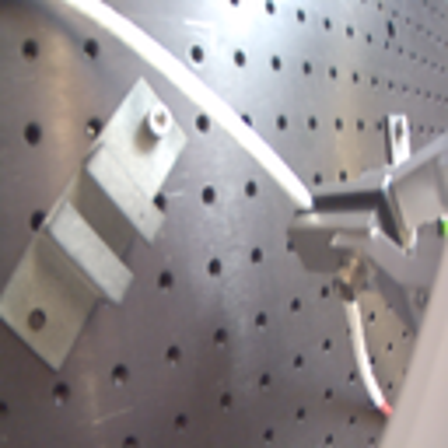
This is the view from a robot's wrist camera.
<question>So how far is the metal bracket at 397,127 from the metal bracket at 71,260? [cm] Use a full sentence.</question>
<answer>The metal bracket at 397,127 and the metal bracket at 71,260 are 24.4 centimetres apart.</answer>
